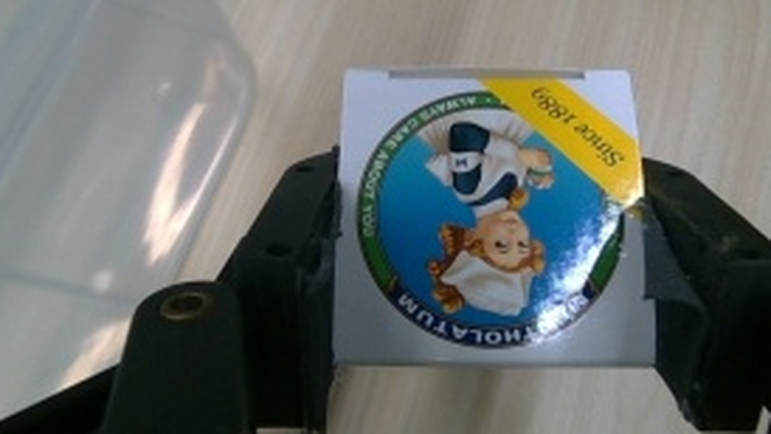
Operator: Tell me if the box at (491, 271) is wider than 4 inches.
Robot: nope
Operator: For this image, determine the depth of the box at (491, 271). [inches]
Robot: Somewhere near 3.0 inches.
